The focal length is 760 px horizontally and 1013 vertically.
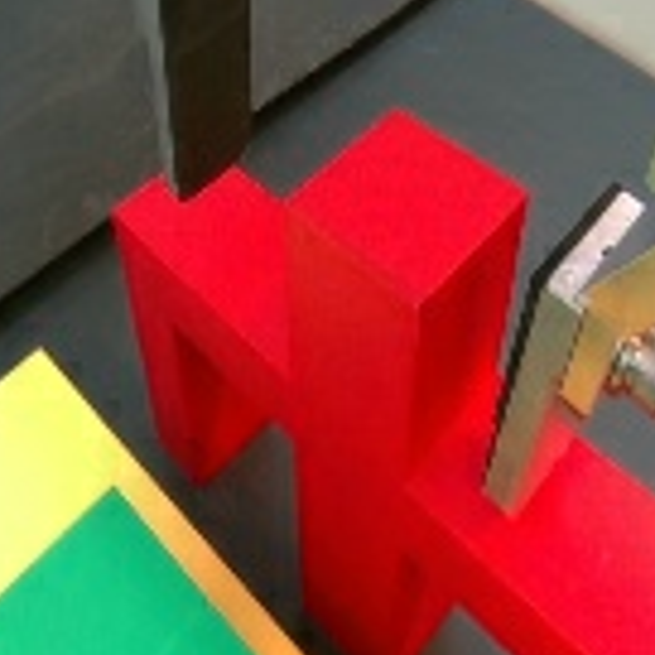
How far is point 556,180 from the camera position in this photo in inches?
12.04

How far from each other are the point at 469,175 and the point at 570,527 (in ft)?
0.16

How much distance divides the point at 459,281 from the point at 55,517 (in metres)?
0.09

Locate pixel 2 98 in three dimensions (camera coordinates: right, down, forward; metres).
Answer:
(-0.112, -0.059, 0.262)

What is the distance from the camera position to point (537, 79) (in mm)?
348

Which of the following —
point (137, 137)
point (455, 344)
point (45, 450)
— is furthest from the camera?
point (137, 137)

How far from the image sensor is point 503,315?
5.77 inches

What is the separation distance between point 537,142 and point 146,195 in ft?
0.62

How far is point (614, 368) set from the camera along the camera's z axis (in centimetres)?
11.7

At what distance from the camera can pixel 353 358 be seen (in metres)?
0.14

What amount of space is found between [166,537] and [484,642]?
9.2 centimetres

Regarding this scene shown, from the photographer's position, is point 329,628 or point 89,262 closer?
point 329,628

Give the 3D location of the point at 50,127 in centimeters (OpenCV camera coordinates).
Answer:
(-9.8, -5.3, 27.0)

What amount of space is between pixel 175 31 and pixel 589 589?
100 mm

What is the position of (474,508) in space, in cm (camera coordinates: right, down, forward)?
(2.7, 2.5, 13.7)

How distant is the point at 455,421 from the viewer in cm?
14.8

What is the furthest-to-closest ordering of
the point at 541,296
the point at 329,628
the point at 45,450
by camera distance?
the point at 329,628 > the point at 45,450 > the point at 541,296

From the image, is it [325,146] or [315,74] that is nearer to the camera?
[325,146]

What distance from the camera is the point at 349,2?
0.35 m

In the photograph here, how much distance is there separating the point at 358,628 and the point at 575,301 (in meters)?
0.10

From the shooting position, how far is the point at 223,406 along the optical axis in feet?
0.71

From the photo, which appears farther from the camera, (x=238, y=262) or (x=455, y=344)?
(x=238, y=262)

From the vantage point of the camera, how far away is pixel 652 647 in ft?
0.40
